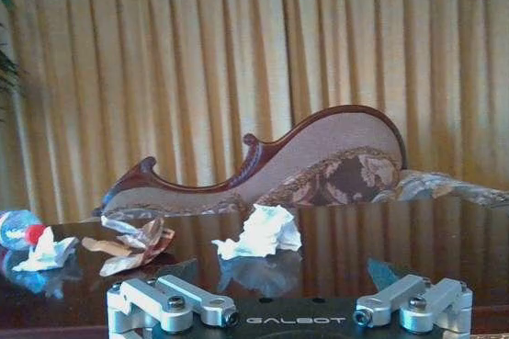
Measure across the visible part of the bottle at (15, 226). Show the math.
Actual size ≈ 6.4 cm
Opposite edges: (5, 246), (25, 210)
Apparent size = √((25 - 5)² + (246 - 210)²) = 41 px
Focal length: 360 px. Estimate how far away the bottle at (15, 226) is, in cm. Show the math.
Distance from the camera = focal length · actual size / apparent size = 360 · 6.4 / 41 = 56.2 cm
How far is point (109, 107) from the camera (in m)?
2.436
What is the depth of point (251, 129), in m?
2.408
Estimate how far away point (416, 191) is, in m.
1.119
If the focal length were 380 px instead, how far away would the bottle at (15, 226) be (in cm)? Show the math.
Distance from the camera = focal length · actual size / apparent size = 380 · 6.4 / 41 = 59.3 cm
